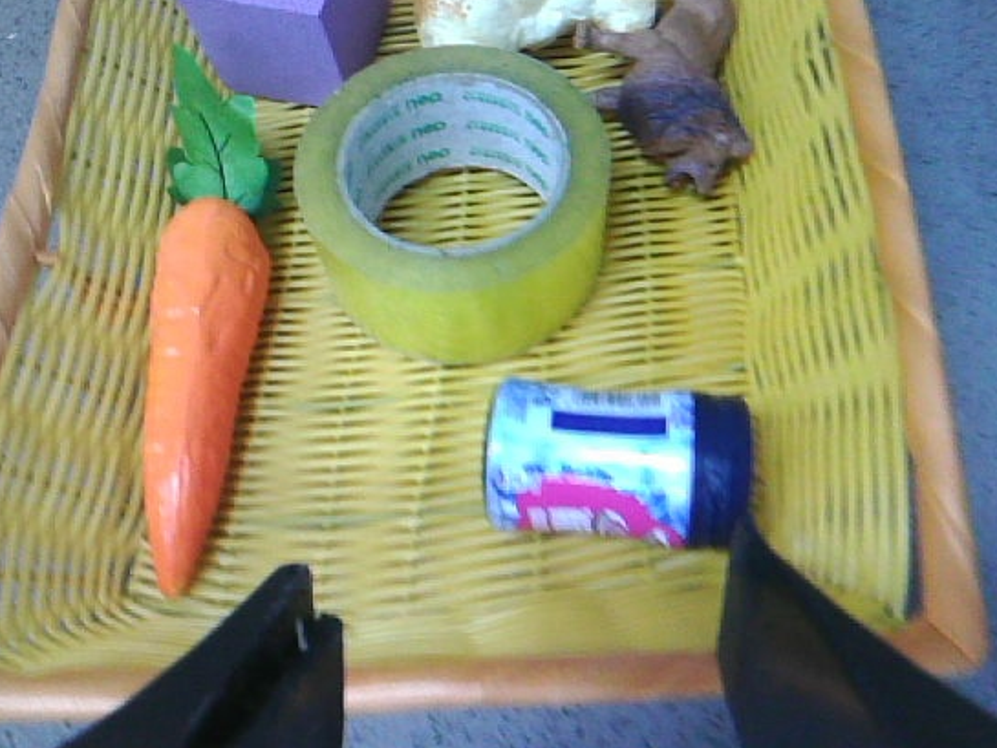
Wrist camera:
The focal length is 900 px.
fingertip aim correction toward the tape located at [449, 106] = 3 cm left / 5 cm up.
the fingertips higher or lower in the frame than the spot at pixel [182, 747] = Higher.
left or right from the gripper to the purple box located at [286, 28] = Left.
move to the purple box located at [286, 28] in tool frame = 9 cm left / 7 cm up / 27 cm forward.
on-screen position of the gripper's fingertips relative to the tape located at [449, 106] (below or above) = Below.
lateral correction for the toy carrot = Left.
